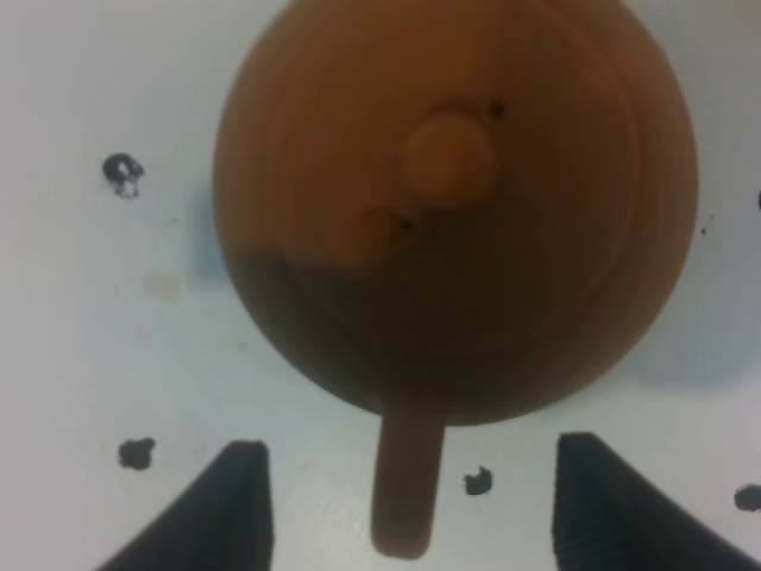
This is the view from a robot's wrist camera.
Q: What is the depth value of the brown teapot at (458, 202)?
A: Maybe 0.105 meters.
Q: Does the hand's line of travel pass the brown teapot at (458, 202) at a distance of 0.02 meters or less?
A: No.
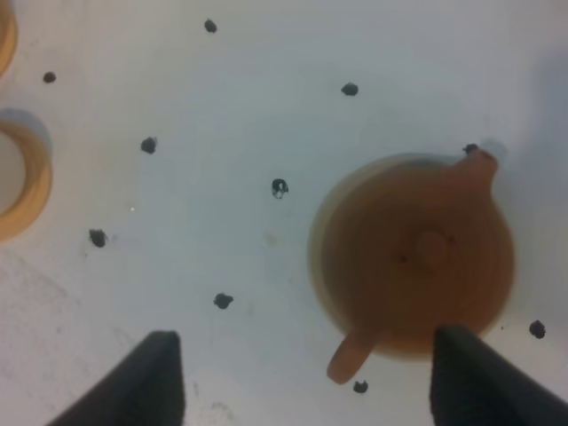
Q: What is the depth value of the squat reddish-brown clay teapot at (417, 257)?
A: Maybe 0.225 meters.
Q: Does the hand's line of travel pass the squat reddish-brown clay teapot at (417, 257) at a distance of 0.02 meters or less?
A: No.
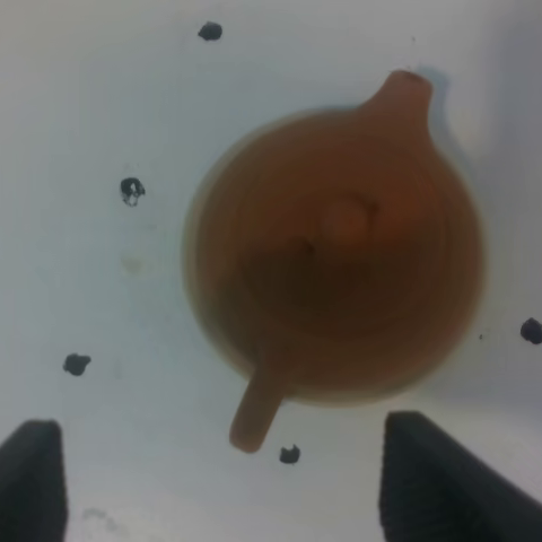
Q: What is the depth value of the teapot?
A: Maybe 0.188 meters.
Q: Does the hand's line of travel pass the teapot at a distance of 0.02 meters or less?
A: No.
